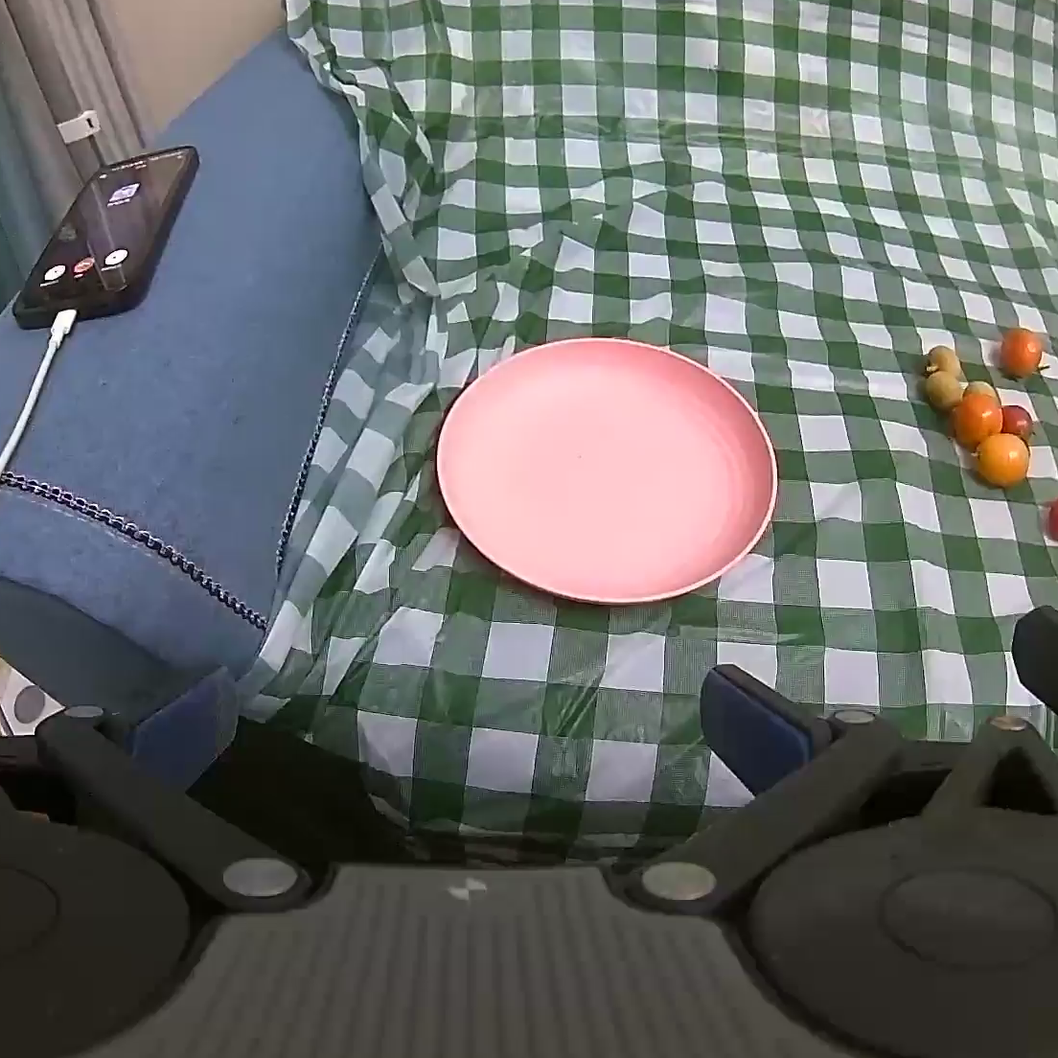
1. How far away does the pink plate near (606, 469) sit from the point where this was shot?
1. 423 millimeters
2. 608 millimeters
1
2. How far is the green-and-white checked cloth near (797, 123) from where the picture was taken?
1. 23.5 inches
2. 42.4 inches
1
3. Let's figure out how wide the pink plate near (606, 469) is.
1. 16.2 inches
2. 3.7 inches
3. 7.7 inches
3
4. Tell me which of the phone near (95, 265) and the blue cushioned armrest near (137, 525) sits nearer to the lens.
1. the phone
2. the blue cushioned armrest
2
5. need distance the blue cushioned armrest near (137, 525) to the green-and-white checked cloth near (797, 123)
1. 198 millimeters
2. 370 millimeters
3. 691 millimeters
3
